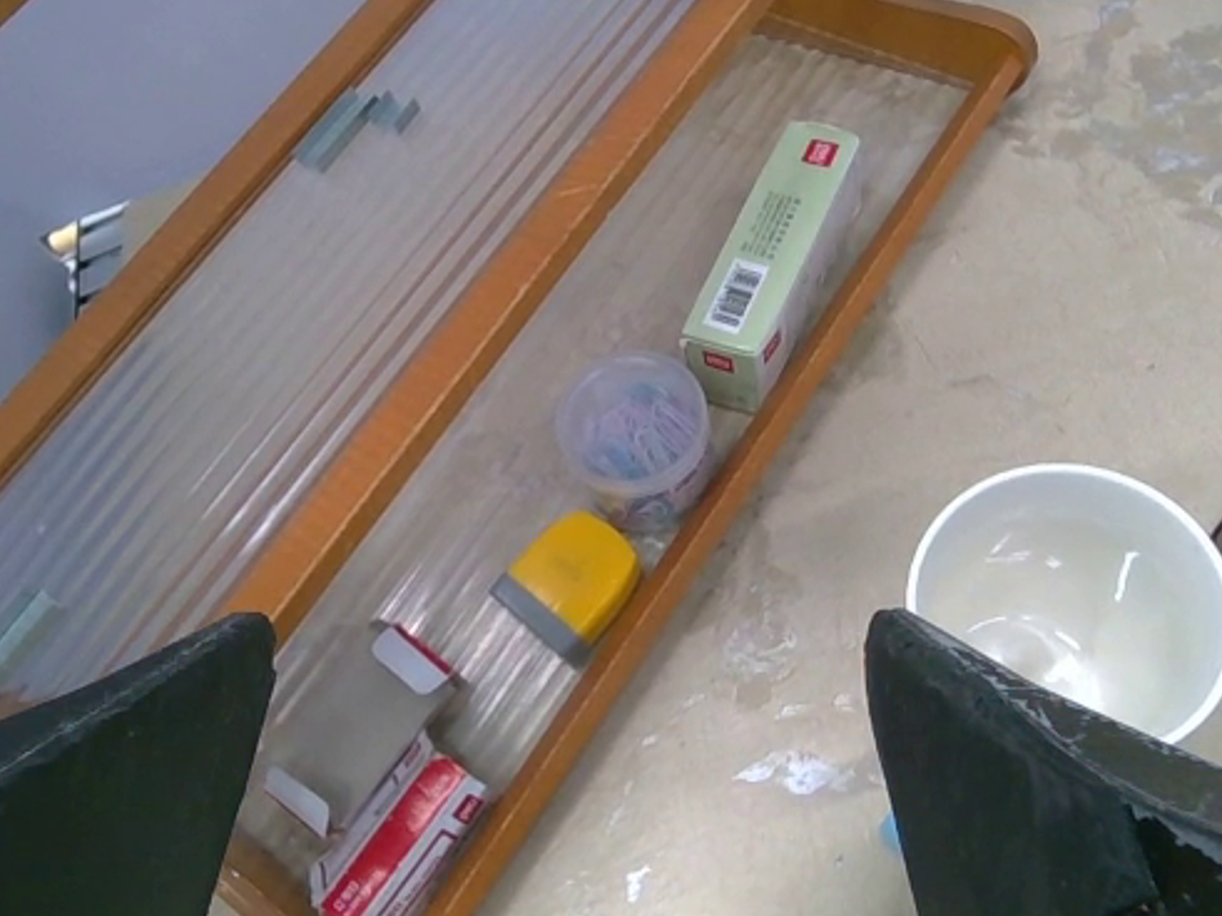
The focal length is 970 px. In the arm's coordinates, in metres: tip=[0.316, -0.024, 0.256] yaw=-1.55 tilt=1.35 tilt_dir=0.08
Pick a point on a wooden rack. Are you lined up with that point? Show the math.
Wooden rack: pixel (882, 21)
Going straight down, the gripper lands at: (761, 851)
Error right in the picture: about 0.093 m
Error up in the picture: about 0.372 m
Picture right, in the arm's axes = (cos(yaw), sin(yaw)) = (cos(-1.55), sin(-1.55)) = (0.021, -1.000)
Picture up, in the arm's axes = (-sin(yaw), cos(yaw)) = (1.000, 0.021)
Move = error right * picture right + error up * picture up = 0.093 * (0.021, -1.000) + 0.372 * (1.000, 0.021) = (0.374, -0.085) m
Goal = tip + move = (0.316, -0.024) + (0.374, -0.085) = (0.690, -0.109) m
Length of the move = sqrt(0.374^2 + (-0.085)^2) = 0.384 m
Lined up (within 0.02 m)? 0.384 >= 0.02, so no
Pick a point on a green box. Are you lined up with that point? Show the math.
Green box: pixel (752, 312)
Going straight down, the gripper lands at: (761, 851)
Error right in the picture: about 0.019 m
Error up in the picture: about 0.191 m
Picture right, in the arm's axes = (cos(yaw), sin(yaw)) = (cos(-1.55), sin(-1.55)) = (0.021, -1.000)
Picture up, in the arm's axes = (-sin(yaw), cos(yaw)) = (1.000, 0.021)
Move = error right * picture right + error up * picture up = 0.019 * (0.021, -1.000) + 0.191 * (1.000, 0.021) = (0.191, -0.015) m
Goal = tip + move = (0.316, -0.024) + (0.191, -0.015) = (0.507, -0.039) m
Length of the move = sqrt(0.191^2 + (-0.015)^2) = 0.192 m
Lined up (within 0.02 m)? 0.192 >= 0.02, so no
